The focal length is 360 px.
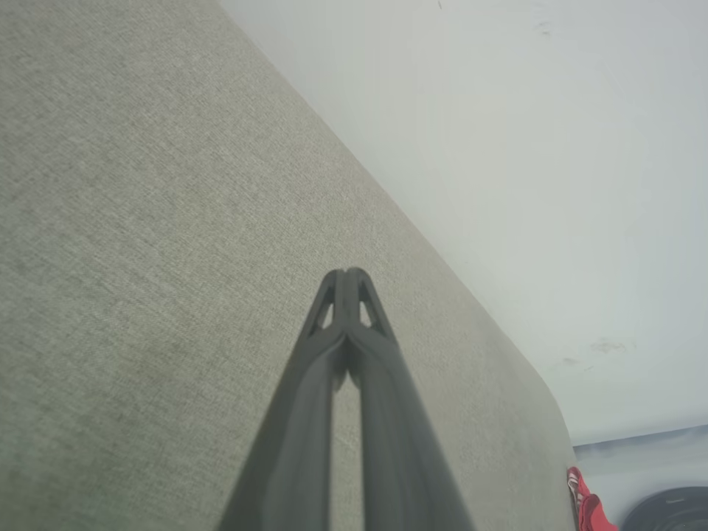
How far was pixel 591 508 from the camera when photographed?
481 mm

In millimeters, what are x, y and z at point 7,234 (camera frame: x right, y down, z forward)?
(-131, -12, 135)

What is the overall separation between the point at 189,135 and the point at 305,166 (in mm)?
108

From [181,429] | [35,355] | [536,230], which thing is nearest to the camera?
[35,355]

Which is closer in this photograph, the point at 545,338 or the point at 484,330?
the point at 484,330

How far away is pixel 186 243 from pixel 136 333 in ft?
0.178

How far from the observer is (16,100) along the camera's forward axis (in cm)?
15.7

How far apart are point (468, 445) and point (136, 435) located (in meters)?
0.269

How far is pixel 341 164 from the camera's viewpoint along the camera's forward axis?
1.241 ft

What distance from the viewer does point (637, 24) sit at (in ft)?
1.418

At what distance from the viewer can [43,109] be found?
0.164 metres

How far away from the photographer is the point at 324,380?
0.230ft

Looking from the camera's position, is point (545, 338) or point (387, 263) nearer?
point (387, 263)

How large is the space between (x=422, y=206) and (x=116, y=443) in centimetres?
58.7

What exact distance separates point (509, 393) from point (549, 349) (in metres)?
0.510

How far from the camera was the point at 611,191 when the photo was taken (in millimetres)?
585

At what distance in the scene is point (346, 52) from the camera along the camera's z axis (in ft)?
1.675

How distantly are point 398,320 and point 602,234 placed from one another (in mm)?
540

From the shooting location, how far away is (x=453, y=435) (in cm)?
30.3

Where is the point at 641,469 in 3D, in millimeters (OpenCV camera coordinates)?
(833, 593, 1009)

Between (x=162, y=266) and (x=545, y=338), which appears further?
(x=545, y=338)

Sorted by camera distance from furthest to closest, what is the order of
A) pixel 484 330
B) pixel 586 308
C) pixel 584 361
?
pixel 584 361, pixel 586 308, pixel 484 330

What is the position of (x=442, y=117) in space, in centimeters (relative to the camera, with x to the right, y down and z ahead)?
(13.7, -22.9, 54.8)
